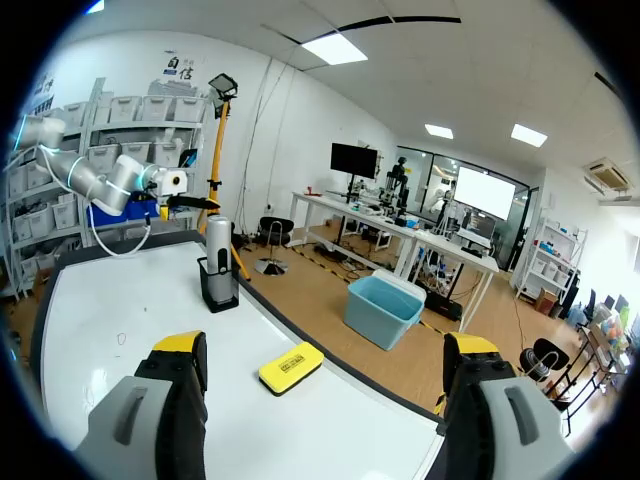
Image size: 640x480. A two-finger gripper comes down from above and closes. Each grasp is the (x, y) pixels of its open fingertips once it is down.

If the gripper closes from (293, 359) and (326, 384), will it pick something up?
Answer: No

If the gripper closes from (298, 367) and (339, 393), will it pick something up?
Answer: No

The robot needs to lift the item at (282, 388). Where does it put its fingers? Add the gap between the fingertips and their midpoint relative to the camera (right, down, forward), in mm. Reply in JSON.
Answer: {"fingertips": [[268, 360], [310, 387]], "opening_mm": 84, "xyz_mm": [-58, 208, 290]}

